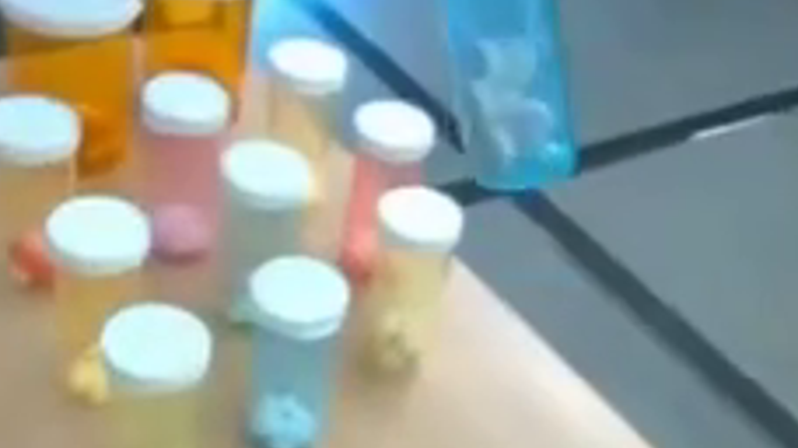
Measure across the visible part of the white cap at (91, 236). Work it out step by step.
True size ~ 2.6 cm
Edge pixels: (47, 236), (148, 236)
Size in pixels = 148 - 47 = 101 px
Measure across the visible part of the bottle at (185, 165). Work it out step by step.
True size ~ 5.9 cm
Edge pixels: (185, 75), (185, 260)
Size in pixels = 260 - 75 = 185 px
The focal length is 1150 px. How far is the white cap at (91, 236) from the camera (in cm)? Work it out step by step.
Depth = focal length * true size / size in pixels = 1150 * 2.6 / 101 = 29.6 cm
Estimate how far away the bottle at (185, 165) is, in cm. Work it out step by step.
Depth = focal length * true size / size in pixels = 1150 * 5.9 / 185 = 36.7 cm
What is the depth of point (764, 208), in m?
2.35
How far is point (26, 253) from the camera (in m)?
0.36
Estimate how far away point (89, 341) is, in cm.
33.1
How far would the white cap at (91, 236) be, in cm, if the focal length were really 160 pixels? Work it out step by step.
Depth = focal length * true size / size in pixels = 160 * 2.6 / 101 = 4.1 cm
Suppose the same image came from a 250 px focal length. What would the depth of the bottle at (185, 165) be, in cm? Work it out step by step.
Depth = focal length * true size / size in pixels = 250 * 5.9 / 185 = 8.0 cm
